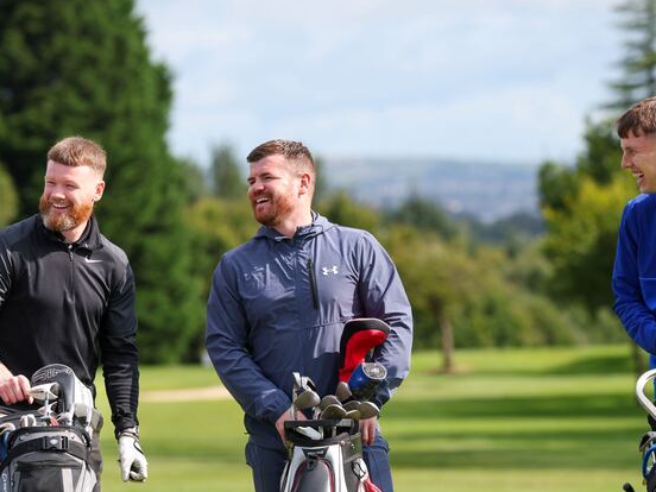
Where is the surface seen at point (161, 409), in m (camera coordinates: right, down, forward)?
(-4.16, 4.07, 70.68)

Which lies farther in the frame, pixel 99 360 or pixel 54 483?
pixel 99 360

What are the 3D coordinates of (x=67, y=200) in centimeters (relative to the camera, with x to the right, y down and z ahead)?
(-115, -20, 1249)

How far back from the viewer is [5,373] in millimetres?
11677

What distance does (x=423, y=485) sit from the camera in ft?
111

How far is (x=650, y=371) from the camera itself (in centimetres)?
1167

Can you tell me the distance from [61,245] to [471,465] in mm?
28001

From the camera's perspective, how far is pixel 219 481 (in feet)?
116

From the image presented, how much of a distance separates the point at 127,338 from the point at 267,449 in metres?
1.09

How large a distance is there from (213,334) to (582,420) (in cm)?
4853

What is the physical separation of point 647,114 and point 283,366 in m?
1.90

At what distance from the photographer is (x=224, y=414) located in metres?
67.5

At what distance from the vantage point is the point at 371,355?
12.1 metres

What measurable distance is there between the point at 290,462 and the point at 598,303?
68070 millimetres

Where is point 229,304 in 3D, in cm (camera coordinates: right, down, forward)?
(-43, 26, 1237)

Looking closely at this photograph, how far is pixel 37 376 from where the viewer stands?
38.2 feet

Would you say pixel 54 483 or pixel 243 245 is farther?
pixel 243 245

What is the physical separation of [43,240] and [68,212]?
24cm

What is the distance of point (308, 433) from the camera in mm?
11117

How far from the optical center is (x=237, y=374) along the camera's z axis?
12.1 metres
